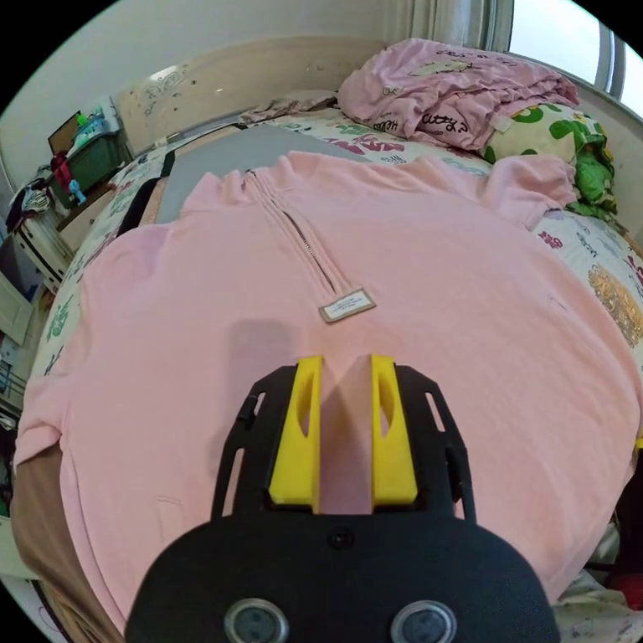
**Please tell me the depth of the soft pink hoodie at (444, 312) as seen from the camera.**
26.7 cm.

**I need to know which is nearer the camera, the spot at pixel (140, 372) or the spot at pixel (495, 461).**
The spot at pixel (495, 461).

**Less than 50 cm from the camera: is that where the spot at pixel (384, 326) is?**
Yes.

